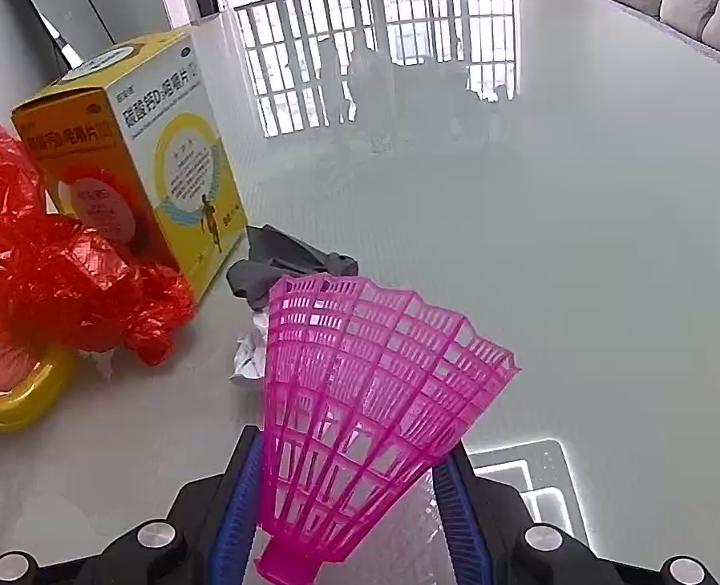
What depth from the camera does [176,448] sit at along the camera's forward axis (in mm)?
177

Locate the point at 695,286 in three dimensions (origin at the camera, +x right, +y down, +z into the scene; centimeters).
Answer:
(16.5, -0.6, 20.2)

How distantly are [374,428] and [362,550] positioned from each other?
0.070 meters

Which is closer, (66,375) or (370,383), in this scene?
(370,383)

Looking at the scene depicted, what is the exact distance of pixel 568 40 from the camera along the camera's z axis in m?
0.496

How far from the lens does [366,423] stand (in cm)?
9.7

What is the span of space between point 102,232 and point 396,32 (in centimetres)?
49.2

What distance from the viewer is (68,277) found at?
0.177 meters

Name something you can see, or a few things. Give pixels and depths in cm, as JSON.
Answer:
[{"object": "pink plastic shuttlecock", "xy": [370, 409], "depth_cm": 9.8}]

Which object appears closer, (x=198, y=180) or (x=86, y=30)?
(x=198, y=180)

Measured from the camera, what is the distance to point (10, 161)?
17.3 centimetres

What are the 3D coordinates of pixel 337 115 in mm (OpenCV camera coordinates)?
(-17, -142, 379)

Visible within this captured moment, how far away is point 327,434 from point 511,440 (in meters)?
0.091

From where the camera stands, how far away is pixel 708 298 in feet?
0.643

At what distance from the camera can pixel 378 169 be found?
1.004 ft

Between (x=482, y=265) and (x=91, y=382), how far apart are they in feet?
0.641

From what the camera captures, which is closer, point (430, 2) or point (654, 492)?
point (654, 492)

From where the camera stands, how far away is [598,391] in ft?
0.562
